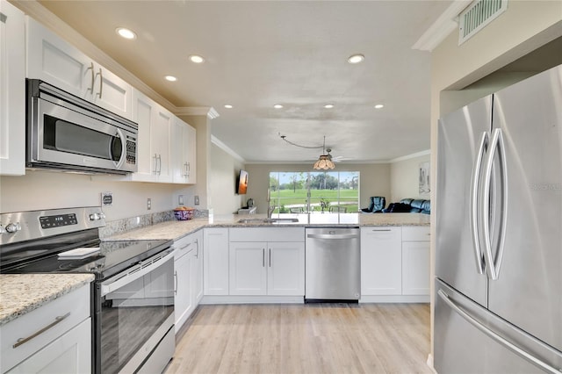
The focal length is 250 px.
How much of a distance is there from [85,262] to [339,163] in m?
9.41

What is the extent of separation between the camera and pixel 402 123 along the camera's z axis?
425 centimetres

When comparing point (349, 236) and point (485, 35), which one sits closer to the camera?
point (485, 35)

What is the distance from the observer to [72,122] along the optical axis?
143 cm

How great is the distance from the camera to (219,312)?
8.88ft

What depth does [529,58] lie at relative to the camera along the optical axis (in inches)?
63.1

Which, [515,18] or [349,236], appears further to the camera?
[349,236]

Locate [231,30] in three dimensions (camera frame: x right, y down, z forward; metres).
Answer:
(-0.34, -1.07, 1.74)

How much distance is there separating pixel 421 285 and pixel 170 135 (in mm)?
3278

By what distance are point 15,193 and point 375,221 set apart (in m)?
3.09

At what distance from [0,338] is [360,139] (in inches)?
225

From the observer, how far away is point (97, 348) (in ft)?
3.84

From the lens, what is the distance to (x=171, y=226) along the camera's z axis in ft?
9.02

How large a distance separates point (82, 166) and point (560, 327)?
2335mm

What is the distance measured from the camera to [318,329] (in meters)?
2.37

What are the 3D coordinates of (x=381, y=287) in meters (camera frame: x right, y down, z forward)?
(1.15, 1.15, 2.90)

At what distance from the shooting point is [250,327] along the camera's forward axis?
7.91 feet

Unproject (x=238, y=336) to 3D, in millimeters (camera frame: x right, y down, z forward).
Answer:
(-378, 1327, 2252)

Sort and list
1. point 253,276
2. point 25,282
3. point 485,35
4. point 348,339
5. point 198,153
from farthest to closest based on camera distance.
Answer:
1. point 198,153
2. point 253,276
3. point 348,339
4. point 485,35
5. point 25,282

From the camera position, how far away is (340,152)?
7.41 m

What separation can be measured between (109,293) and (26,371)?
0.40 metres

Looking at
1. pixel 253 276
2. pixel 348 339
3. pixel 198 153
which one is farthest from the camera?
pixel 198 153

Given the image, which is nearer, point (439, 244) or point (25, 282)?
point (25, 282)
